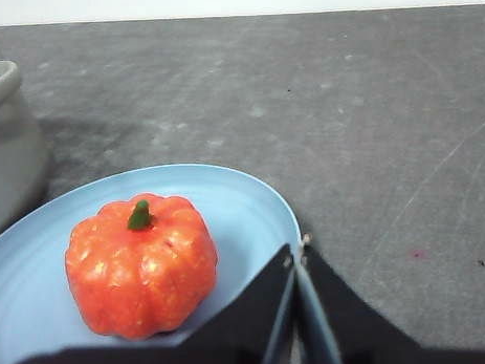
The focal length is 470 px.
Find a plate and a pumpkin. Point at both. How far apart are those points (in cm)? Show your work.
Plate: at (16, 292), depth ≈ 29.1 cm
Pumpkin: at (142, 265), depth ≈ 23.0 cm
Gap in the image plane ≈ 10.1 cm
Depth gap = 29.1 - 23.0 = 6.1 cm
Total distance = √(gap in the image plane² + depth gap²) = √(10.1² + 6.1²) = 11.8 cm
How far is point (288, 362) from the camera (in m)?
0.11
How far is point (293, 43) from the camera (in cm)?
63.0
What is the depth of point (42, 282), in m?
0.30
